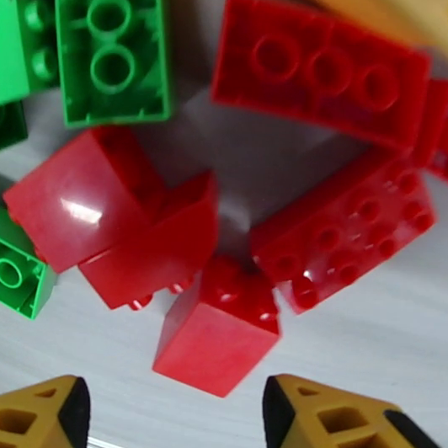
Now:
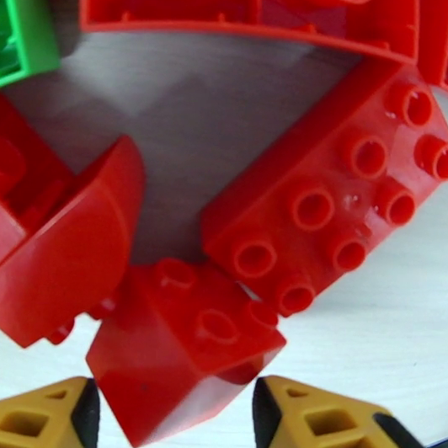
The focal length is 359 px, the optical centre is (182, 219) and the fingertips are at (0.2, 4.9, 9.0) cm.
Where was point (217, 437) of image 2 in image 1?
[220, 423]
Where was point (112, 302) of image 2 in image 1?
[187, 283]
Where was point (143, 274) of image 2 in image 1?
[213, 264]
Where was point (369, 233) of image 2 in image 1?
[363, 261]
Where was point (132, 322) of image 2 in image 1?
[195, 300]
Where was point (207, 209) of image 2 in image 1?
[258, 226]
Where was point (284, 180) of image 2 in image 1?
[313, 217]
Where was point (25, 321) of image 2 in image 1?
[120, 288]
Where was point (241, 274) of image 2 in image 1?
[276, 274]
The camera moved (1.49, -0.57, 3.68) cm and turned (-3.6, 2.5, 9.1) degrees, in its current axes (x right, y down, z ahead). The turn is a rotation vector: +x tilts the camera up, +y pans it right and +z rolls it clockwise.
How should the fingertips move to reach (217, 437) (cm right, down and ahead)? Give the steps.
Same point in image 1: (220, 423)
Lens distortion: too large to triangulate
Estimated depth ≈ 14.9 cm
Right of the camera ≈ 1.7 cm
Down from the camera ≈ 10.7 cm
From the fingertips = (right, down, depth) − fingertips = (1.7, 10.7, 14.9) − (0.2, 4.9, 9.0) = (1.5, 5.8, 5.9) cm
Would the fingertips close on that exact spot? no
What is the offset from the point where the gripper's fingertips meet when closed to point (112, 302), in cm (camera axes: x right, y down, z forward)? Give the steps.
Same point in image 1: (187, 283)
Lens distortion: small
Without the rotation = (187, 283) rotated by (3.6, -2.5, -9.1) degrees = (180, 260)
Shift in x = 180 − 112 = 68 px
Pixels from centre = 180 − 182 = -2 px
Depth = (focal length × move right − pixels from centre × move ahead) ÷ shift = (359 × 1.49 − (-2) × 3.68) ÷ 68 = (534.91 − (-7.36)) ÷ 68 = 542.27 ÷ 68 = 8.0 cm
Right of the camera = (x − centre x) × depth ÷ focal length = (112 − 182) × 8.0 ÷ 359 = -1.6 cm
Down from the camera = (y − centre y) × depth ÷ focal length = (302 − 219) × 8.0 ÷ 359 = 1.8 cm
From the fingertips = (right, down, depth) − fingertips = (-1.6, 1.8, 8.0) − (0.2, 4.9, 9.0) = (-1.8, -3.1, -1.0) cm
Would the fingertips close on that exact spot? no
